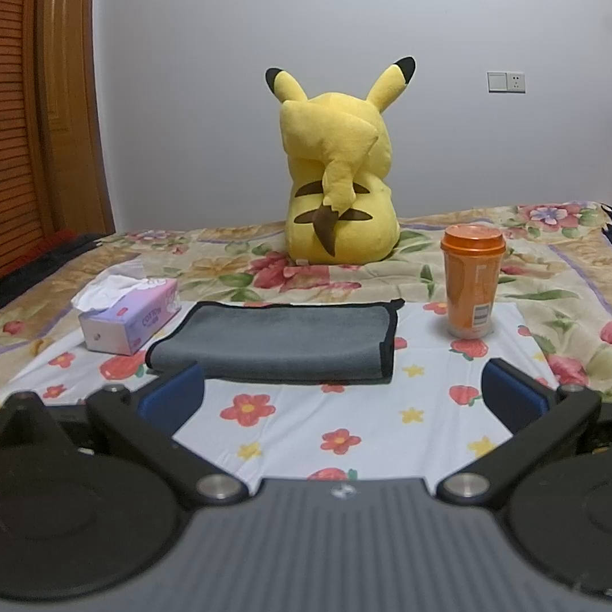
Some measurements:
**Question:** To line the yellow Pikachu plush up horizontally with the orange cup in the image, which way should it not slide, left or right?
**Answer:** left

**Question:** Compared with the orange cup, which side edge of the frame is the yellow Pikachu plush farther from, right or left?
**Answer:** right

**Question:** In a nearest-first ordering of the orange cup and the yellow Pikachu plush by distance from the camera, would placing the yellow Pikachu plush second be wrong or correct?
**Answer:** correct

